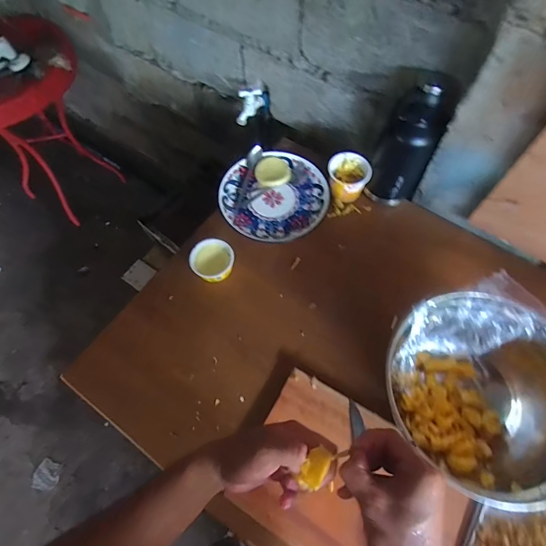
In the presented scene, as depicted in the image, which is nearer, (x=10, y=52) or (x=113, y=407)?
(x=113, y=407)

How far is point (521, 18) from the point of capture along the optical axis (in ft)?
1.701

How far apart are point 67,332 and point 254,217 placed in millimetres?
1261

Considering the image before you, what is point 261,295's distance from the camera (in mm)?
795

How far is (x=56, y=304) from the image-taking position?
1.665 metres

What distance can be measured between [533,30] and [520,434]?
0.619 m

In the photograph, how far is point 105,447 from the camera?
1.449 m

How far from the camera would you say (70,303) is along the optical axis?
65.99 inches

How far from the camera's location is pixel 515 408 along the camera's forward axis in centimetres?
60.7

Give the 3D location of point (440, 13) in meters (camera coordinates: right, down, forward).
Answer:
(0.296, -0.458, 0.632)

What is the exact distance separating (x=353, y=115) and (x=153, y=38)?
75.1 centimetres

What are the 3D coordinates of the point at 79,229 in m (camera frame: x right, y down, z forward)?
(-1.003, -0.224, 1.853)

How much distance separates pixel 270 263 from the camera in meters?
0.826

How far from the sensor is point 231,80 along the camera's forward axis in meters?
1.128

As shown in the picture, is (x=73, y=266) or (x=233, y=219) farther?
(x=73, y=266)

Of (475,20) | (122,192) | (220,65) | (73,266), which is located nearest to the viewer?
(475,20)

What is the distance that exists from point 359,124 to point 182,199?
0.783 m

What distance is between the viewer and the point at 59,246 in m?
1.792

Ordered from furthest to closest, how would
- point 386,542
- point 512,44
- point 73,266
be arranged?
point 73,266 > point 512,44 > point 386,542

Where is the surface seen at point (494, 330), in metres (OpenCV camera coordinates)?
(0.357, 0.092, 0.579)

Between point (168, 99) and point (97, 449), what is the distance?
142.0 centimetres

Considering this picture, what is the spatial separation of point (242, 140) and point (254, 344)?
2.485ft

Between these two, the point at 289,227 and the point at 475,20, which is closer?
the point at 475,20
